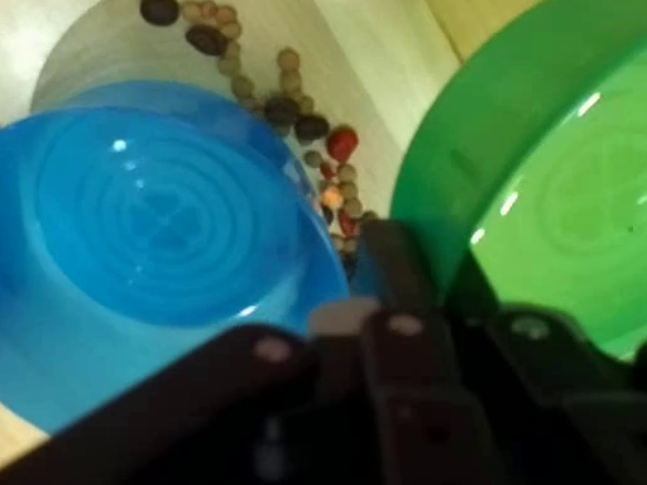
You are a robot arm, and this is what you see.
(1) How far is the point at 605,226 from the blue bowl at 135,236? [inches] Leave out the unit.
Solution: 5.6
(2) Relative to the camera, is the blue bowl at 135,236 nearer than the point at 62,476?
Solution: nope
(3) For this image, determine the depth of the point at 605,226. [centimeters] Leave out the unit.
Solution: 21.2
